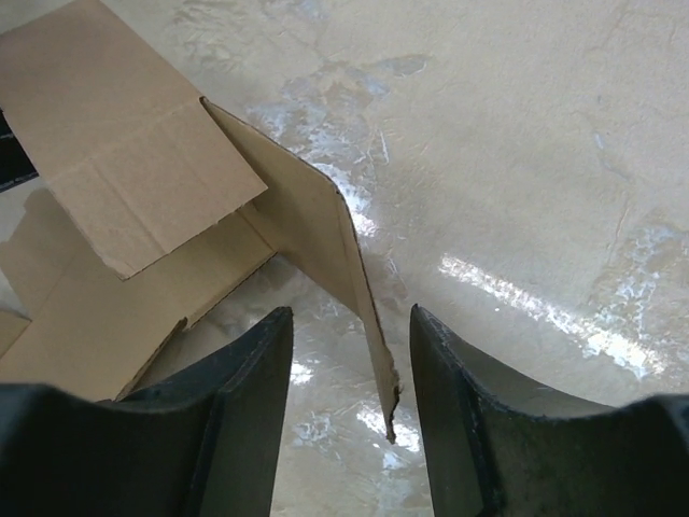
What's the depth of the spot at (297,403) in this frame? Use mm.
roughly 238 mm

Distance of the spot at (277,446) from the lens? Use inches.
roughly 4.7 in

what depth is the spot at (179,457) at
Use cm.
roughly 5.5 cm

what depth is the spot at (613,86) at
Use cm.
roughly 22.3 cm

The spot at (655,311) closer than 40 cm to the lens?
yes

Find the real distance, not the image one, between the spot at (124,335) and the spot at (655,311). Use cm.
roughly 29.4 cm

